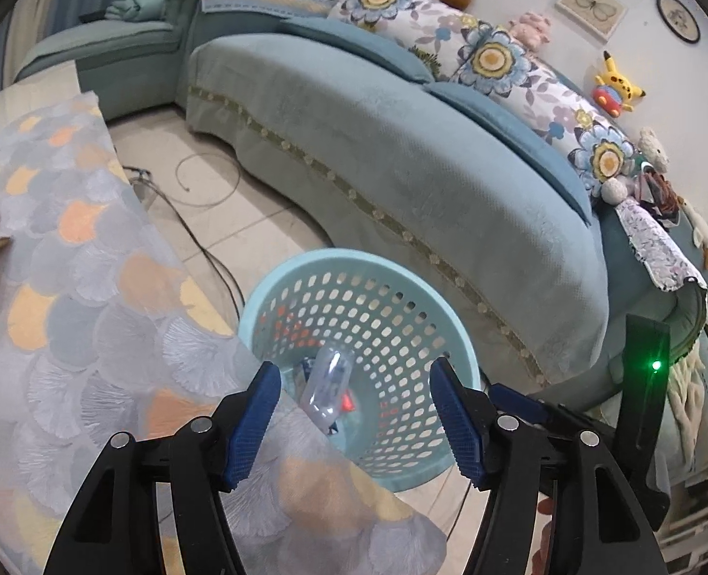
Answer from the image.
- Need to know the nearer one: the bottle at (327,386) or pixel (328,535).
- pixel (328,535)
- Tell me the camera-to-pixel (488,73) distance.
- 78.5 centimeters
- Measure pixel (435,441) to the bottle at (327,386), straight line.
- 17.4 centimeters
